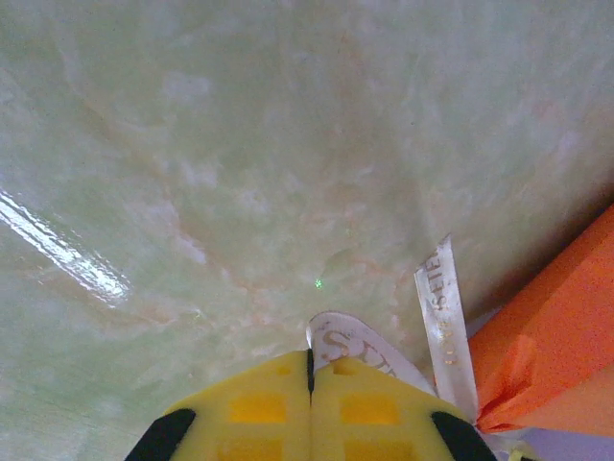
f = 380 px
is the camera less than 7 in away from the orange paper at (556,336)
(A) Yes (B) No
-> B
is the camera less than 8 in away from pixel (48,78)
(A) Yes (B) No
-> A
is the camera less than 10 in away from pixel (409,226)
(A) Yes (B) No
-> A
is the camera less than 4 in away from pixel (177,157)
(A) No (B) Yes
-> A
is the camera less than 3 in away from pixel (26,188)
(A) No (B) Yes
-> A
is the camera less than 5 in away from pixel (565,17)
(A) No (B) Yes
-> A
